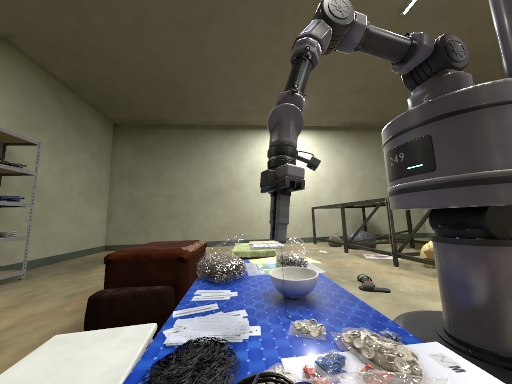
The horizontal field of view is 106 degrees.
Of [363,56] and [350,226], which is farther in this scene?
[350,226]

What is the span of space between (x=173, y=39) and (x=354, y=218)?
188.54 inches

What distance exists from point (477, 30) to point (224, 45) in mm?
3197

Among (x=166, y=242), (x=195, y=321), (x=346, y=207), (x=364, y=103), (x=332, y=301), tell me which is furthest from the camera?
(x=346, y=207)

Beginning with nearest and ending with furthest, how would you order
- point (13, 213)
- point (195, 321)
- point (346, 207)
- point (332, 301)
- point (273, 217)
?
point (273, 217)
point (195, 321)
point (332, 301)
point (13, 213)
point (346, 207)

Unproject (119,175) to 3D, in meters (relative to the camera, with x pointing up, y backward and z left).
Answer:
(0.367, -4.322, 3.035)

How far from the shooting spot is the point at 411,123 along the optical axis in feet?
1.657

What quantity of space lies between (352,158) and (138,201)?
5.144 metres

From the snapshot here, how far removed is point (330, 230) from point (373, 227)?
3.533ft

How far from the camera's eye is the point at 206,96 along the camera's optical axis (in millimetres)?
3589

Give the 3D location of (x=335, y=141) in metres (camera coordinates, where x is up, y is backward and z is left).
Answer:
(1.269, -4.884, -1.998)

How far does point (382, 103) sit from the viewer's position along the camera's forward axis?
3987mm

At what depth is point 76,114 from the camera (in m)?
3.442

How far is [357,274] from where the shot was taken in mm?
1976

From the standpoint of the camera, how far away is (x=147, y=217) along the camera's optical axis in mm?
4253

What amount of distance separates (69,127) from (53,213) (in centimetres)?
145.8

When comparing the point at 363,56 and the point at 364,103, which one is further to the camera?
the point at 364,103

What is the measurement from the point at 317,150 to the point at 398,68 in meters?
4.416

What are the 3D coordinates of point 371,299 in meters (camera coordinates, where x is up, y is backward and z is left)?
(-0.766, -1.384, -0.823)

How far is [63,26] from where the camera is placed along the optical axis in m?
2.238

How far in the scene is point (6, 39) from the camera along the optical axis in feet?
7.787

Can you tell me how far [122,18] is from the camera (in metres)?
2.169

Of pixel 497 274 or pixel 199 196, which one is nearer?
pixel 497 274
